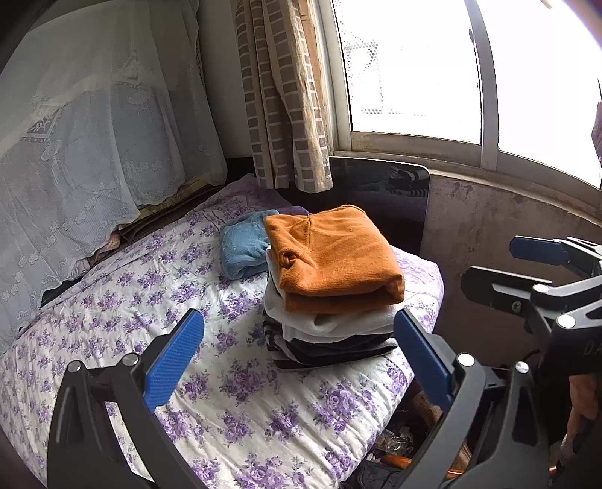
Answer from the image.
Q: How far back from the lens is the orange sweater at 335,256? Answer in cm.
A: 28.3
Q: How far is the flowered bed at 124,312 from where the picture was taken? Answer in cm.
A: 45.8
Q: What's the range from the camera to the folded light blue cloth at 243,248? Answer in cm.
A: 52.6
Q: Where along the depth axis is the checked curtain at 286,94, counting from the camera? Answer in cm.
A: 53.8
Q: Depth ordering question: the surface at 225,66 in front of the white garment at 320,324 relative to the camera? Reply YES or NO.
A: NO
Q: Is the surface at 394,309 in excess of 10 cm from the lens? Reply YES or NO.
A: YES
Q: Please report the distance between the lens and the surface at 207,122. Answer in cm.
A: 83.3
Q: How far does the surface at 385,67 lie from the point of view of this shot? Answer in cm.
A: 57.6
